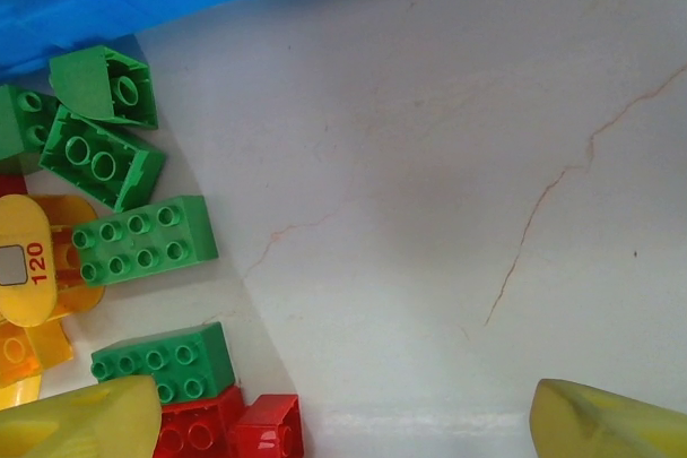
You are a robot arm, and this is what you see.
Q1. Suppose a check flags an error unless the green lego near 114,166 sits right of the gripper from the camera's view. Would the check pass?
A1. no

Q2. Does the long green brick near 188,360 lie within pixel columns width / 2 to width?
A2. no

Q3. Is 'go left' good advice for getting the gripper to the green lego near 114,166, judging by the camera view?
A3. yes

